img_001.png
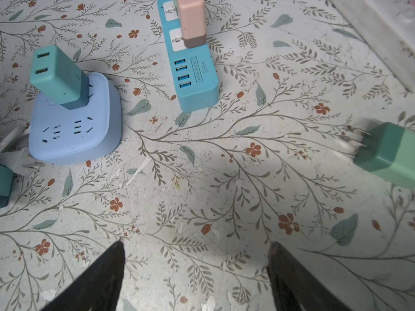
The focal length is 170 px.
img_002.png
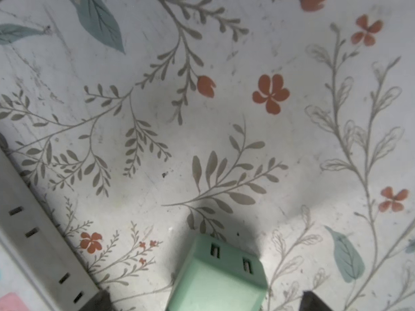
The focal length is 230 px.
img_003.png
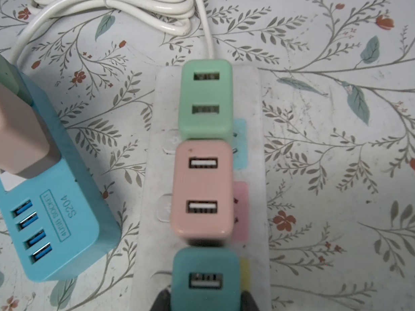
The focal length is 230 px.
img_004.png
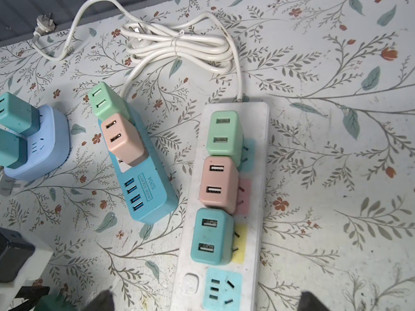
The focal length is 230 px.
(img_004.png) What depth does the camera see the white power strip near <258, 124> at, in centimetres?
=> around 24.2 centimeters
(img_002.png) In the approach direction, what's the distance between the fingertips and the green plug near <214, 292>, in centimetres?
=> around 1.1 centimeters
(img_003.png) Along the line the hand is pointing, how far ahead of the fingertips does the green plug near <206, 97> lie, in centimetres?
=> around 4.8 centimeters
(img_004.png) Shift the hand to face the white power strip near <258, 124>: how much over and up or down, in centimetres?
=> right 5.9 centimeters, up 2.3 centimeters
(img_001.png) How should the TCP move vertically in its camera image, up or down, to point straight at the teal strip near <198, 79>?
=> up
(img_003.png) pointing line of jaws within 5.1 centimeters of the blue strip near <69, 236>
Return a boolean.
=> false
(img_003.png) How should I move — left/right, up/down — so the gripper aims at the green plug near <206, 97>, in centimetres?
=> right 0.2 centimeters, up 7.0 centimeters
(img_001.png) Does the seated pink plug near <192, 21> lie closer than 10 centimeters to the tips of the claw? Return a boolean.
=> false
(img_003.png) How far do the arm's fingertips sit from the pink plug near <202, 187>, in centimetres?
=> around 4.5 centimeters
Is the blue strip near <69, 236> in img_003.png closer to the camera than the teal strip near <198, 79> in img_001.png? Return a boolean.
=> true
